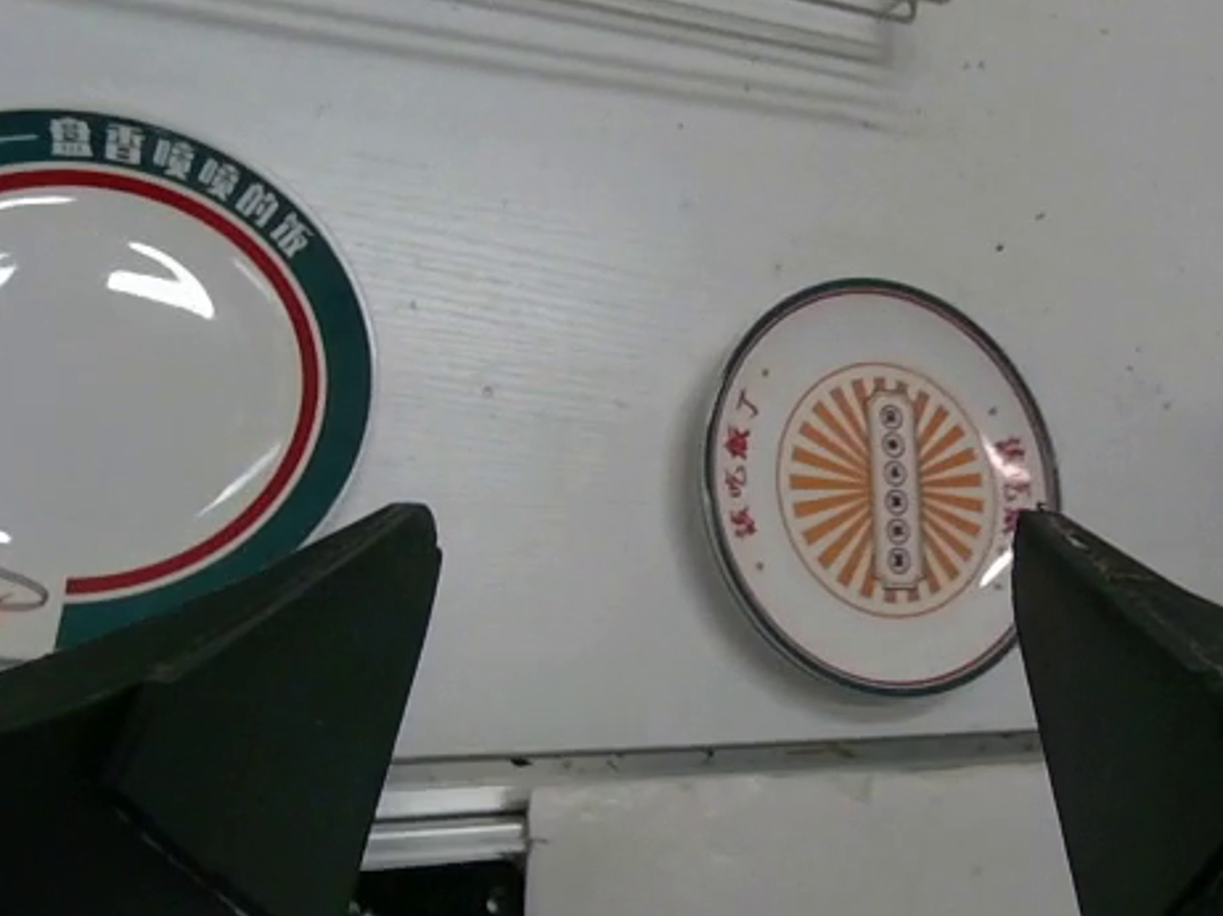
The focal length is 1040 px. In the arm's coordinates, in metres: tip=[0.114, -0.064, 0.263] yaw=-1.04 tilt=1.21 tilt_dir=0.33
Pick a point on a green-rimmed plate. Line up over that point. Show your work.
Green-rimmed plate: at (115, 393)
Going straight down, the gripper lands at: (405, 635)
Error right in the image ~ -0.100 m
Error up in the image ~ 0.075 m
Image right, in the arm's axes = (cos(yaw), sin(yaw)) = (cos(-1.04), sin(-1.04)) = (0.506, -0.862)
Image up, in the arm's axes = (-sin(yaw), cos(yaw)) = (0.862, 0.506)
Move = error right * image right + error up * image up = -0.100 * (0.506, -0.862) + 0.075 * (0.862, 0.506) = (0.014, 0.124) m
Target = tip + move = (0.114, -0.064) + (0.014, 0.124) = (0.128, 0.060) m
Length of the move = sqrt(0.014**2 + 0.124**2) = 0.125 m
Lined up before the move (within 0.02 m)? 0.125 >= 0.02, so no
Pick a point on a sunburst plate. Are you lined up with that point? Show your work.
Sunburst plate: at (882, 488)
Going straight down, the gripper lands at: (405, 635)
Error right in the image ~ 0.199 m
Error up in the image ~ 0.071 m
Image right, in the arm's axes = (cos(yaw), sin(yaw)) = (cos(-1.04), sin(-1.04)) = (0.506, -0.862)
Image up, in the arm's axes = (-sin(yaw), cos(yaw)) = (0.862, 0.506)
Move = error right * image right + error up * image up = 0.199 * (0.506, -0.862) + 0.071 * (0.862, 0.506) = (0.162, -0.136) m
Target = tip + move = (0.114, -0.064) + (0.162, -0.136) = (0.276, -0.200) m
Length of the move = sqrt(0.162**2 + (-0.136)**2) = 0.212 m
Lined up (within 0.02 m)? 0.212 >= 0.02, so no
